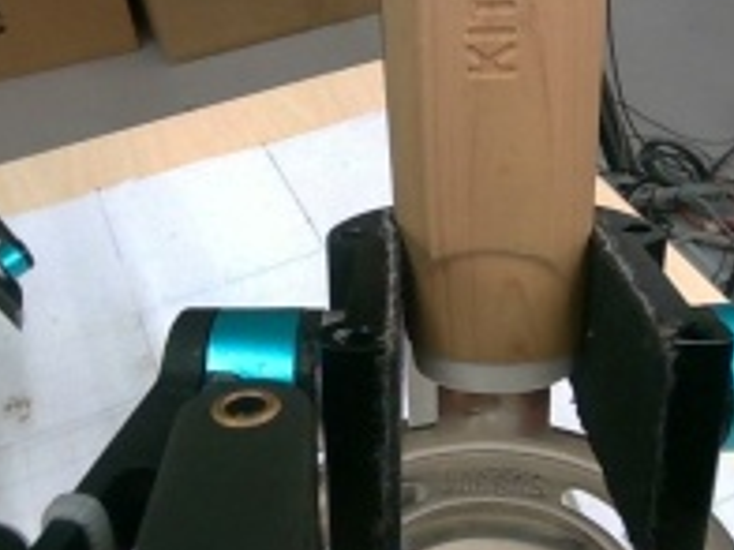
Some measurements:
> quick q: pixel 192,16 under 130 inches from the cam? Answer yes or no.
Yes.
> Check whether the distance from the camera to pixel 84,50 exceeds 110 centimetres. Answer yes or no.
Yes.
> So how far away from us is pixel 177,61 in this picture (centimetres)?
193.3
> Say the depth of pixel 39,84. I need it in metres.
1.894
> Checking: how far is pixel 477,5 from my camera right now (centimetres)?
8.0
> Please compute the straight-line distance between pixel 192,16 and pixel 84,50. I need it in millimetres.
281
